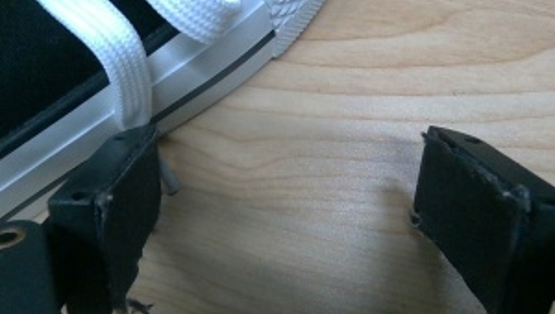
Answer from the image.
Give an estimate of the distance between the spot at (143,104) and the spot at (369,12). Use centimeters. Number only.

8.8

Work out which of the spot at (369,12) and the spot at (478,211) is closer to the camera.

spot at (478,211)

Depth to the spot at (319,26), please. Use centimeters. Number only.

13.4

